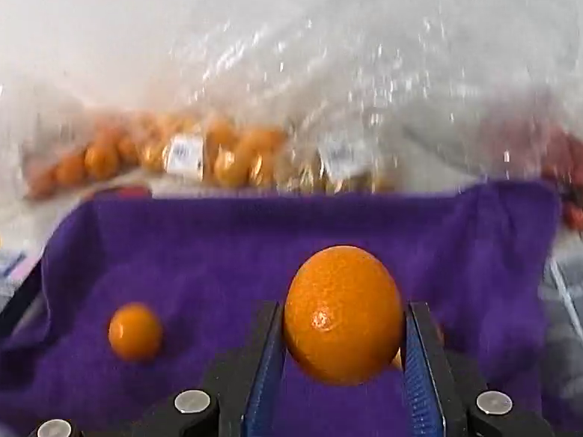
grip width for the orange near (x=344, y=315): 1.2 inches
camera range to the purple towel near (x=203, y=261): 13.1 inches
